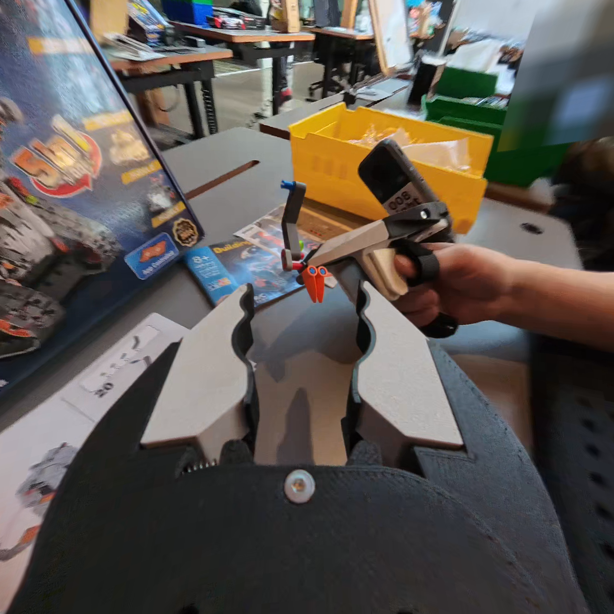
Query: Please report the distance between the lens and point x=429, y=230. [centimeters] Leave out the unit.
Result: 22.0
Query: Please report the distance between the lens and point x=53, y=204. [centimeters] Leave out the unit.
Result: 19.9
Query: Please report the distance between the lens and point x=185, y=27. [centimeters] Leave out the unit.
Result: 171.1
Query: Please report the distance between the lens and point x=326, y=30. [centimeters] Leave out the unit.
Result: 304.5
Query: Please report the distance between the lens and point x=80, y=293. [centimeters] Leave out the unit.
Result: 21.9
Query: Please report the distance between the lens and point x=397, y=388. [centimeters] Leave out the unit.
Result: 7.4
